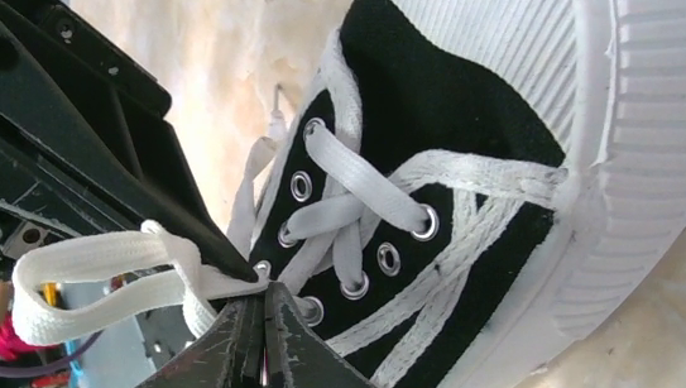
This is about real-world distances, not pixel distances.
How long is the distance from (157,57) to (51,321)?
0.324m

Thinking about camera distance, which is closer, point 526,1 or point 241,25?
point 526,1

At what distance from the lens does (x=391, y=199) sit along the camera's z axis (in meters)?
0.132

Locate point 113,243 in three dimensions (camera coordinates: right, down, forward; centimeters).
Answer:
(-5.0, 1.1, 11.4)

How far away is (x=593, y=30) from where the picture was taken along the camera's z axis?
3.95 inches

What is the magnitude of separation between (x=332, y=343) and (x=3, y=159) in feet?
0.320

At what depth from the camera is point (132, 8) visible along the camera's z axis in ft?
1.404

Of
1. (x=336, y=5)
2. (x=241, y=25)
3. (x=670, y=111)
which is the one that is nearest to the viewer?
(x=670, y=111)

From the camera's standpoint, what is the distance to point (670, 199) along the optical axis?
115 millimetres

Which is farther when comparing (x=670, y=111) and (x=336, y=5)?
(x=336, y=5)

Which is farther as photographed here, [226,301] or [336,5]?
[336,5]

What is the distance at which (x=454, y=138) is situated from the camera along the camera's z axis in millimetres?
123

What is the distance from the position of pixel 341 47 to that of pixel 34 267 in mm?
93

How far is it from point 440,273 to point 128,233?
71mm

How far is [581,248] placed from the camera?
11.5 centimetres

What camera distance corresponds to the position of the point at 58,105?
126 millimetres

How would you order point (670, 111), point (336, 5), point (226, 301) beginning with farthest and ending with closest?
1. point (336, 5)
2. point (226, 301)
3. point (670, 111)

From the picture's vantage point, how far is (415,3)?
12.8 cm

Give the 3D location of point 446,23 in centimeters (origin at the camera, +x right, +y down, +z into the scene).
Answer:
(2.1, -3.6, 12.2)

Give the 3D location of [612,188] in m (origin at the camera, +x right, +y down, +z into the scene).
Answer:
(0.050, -0.001, 0.109)

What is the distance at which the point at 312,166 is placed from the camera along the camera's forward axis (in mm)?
151

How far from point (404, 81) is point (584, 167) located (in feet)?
0.148

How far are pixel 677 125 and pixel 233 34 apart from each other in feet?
0.752
